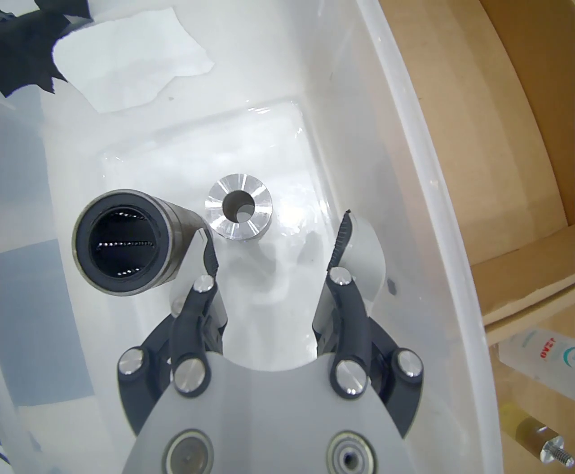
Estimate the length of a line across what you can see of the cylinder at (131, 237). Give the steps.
True size ≈ 5.1 cm
Endpoints: (99, 289), (157, 198)
Size in pixels = √((157 - 99)² + (289 - 198)²) = 108 px
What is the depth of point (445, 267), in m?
0.075
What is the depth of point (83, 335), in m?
0.163
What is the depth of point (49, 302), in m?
0.163
